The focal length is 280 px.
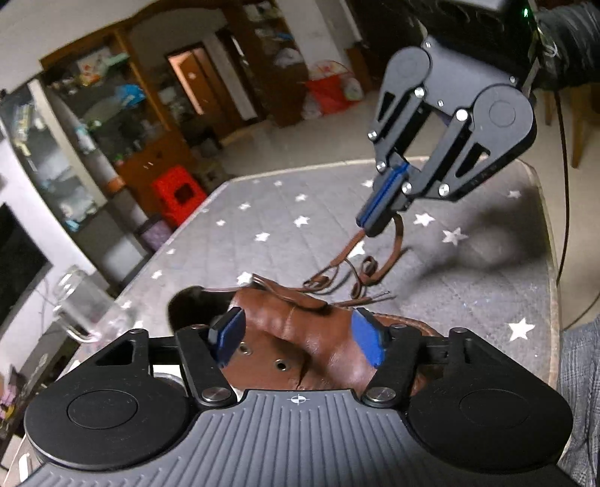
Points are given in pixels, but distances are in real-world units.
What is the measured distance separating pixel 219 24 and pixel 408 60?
4.800 meters

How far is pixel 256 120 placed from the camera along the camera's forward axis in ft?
14.145

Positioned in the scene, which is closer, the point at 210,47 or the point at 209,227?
the point at 209,227

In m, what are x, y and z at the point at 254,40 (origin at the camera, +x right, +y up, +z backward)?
(-0.557, 2.616, -2.839)

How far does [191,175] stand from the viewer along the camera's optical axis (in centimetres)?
216.6

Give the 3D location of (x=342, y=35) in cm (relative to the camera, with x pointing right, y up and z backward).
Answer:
(60.3, 291.4, -305.0)

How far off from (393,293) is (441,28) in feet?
0.702

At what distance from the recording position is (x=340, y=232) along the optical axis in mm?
344

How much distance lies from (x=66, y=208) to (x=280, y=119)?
2.895 meters

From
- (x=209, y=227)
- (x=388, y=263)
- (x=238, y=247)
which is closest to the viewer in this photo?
(x=388, y=263)

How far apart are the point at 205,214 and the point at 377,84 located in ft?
13.060

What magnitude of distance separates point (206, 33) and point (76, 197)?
364.8cm

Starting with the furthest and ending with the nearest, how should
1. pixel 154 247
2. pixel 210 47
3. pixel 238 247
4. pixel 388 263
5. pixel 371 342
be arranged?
pixel 210 47 → pixel 154 247 → pixel 238 247 → pixel 388 263 → pixel 371 342

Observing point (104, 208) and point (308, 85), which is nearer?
point (104, 208)

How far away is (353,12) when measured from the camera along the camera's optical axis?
2921mm

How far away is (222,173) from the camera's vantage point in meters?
2.372

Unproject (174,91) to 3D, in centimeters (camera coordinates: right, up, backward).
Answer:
(-184.0, 230.3, -342.7)

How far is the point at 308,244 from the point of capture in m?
0.352

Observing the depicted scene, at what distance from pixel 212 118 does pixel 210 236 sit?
409.5 cm

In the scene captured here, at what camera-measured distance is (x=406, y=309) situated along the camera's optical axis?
8.87 inches

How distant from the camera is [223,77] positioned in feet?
12.437

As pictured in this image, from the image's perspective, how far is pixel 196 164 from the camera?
2340 millimetres

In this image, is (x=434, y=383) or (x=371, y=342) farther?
(x=371, y=342)
